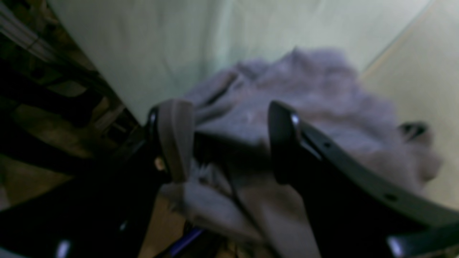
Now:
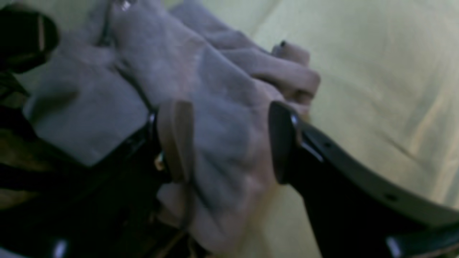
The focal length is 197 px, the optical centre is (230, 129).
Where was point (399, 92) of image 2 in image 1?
out of view
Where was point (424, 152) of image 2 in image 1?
out of view
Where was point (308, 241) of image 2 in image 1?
out of view
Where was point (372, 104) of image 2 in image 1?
out of view
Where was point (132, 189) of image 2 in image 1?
on the gripper
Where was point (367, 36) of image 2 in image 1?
out of view
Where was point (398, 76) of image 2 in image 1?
out of view
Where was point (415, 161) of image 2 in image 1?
out of view
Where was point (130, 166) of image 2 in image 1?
on the gripper
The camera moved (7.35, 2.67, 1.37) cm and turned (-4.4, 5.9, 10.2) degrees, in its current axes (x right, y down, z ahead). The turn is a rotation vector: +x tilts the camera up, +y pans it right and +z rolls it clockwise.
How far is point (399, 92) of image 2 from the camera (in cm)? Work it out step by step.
Same point in image 1: out of view, so can't triangulate
Depth by eye: about 19.0 cm
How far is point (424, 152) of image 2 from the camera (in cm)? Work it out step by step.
Same point in image 1: out of view, so can't triangulate
Depth by eye: about 17.7 cm
